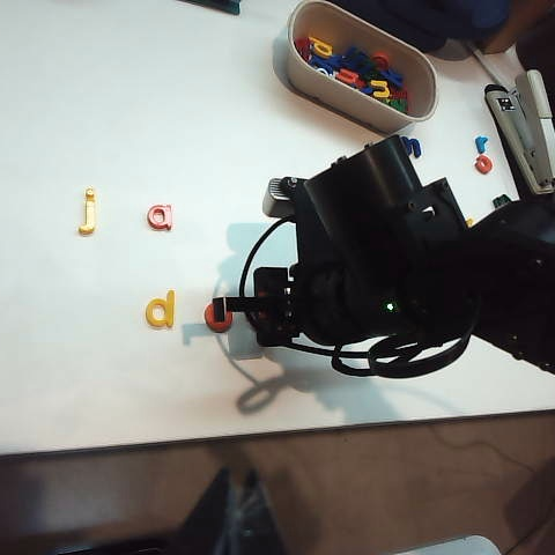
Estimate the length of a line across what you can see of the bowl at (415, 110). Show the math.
Actual span ≈ 18.6 cm
Opposite edges: (288, 35), (434, 108)
Apparent span = sqrt((434 - 288)^2 + (108 - 35)^2) = 163 px
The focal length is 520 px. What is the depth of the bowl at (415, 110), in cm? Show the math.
Depth = focal length * actual span / apparent span = 520 * 18.6 / 163 = 59.3 cm
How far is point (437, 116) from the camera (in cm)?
67.9
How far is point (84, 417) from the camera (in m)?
0.40
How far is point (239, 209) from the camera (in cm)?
51.3
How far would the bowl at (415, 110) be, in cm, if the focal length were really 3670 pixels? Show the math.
Depth = focal length * actual span / apparent span = 3670 * 18.6 / 163 = 418.8 cm
